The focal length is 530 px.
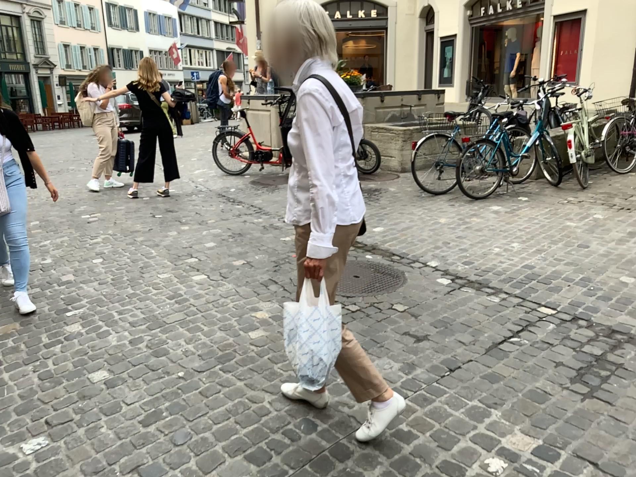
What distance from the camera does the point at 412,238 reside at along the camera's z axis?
4656 mm

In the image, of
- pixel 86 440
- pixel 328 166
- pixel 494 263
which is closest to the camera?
pixel 328 166

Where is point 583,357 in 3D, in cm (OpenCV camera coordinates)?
(137, 60, 268)

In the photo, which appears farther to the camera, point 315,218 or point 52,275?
point 52,275

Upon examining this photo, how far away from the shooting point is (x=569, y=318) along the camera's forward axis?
313cm

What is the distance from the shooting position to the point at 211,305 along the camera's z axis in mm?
3377

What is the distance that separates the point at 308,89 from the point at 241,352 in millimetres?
1547

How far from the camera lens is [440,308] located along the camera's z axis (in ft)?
10.8

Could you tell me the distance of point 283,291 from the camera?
143 inches

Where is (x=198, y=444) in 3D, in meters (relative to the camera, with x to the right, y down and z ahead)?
(-0.45, 0.81, 2.09)

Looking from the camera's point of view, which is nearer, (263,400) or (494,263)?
(263,400)

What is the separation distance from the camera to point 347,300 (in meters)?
3.41

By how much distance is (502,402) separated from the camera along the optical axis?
2.29m

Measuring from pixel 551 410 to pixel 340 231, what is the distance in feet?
4.04

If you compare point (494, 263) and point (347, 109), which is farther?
point (494, 263)

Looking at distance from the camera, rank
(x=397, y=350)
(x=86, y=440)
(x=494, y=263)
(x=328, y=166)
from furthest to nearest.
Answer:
(x=494, y=263) > (x=397, y=350) > (x=86, y=440) > (x=328, y=166)

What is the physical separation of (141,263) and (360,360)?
2.76m

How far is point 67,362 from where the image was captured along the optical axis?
9.11 feet

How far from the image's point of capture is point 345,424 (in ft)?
7.07

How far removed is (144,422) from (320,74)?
1594mm

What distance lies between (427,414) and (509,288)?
5.44ft

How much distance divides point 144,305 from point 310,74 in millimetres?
2208

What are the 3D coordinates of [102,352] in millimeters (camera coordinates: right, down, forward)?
(-1129, 611, 2848)
